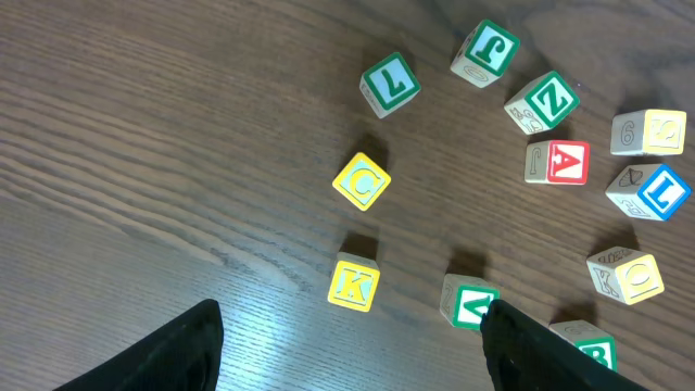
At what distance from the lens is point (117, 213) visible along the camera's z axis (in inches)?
10.32

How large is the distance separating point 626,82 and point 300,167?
0.868 feet

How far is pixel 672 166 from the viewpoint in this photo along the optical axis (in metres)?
0.279

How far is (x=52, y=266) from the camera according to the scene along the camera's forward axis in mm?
262

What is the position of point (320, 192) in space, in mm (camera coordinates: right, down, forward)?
(-23, -2, 268)

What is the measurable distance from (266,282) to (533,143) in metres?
0.227

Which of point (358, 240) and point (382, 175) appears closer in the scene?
point (382, 175)

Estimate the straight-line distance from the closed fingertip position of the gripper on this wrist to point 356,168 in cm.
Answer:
15.2

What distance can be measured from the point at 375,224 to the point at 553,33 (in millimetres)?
203

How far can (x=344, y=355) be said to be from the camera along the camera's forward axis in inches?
10.76

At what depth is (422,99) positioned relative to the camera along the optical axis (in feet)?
0.883

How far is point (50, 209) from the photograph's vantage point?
0.260m

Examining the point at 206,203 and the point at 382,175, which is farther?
the point at 206,203

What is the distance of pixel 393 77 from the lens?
0.237m

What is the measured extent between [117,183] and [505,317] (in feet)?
0.914

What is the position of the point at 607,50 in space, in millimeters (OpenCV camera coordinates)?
(202, -114, 274)

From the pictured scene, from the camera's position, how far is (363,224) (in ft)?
0.887

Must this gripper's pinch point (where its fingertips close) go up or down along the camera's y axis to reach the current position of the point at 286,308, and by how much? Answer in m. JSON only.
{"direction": "down", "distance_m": 0.053}

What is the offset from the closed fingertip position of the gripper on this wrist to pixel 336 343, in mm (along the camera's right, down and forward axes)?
(-10, 81, 177)

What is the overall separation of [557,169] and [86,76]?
13.68 inches

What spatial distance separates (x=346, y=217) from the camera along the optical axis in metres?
0.270

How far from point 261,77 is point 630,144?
279mm

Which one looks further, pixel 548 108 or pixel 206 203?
pixel 206 203

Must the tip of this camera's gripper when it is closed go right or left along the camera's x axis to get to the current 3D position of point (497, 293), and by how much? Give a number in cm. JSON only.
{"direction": "right", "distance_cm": 10.4}

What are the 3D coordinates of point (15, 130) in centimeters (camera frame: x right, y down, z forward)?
(-24.7, -4.8, 25.7)
